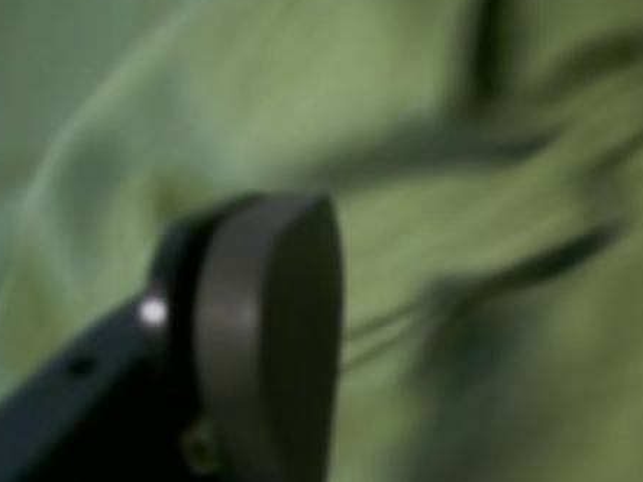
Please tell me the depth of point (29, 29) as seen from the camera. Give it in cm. 30.5 cm
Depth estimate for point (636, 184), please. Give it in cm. 15.0 cm
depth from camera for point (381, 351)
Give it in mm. 172 mm
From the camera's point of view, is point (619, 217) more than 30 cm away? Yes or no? No
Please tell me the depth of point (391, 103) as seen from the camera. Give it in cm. 17.7 cm
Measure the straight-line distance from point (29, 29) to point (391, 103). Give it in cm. 17.5 cm
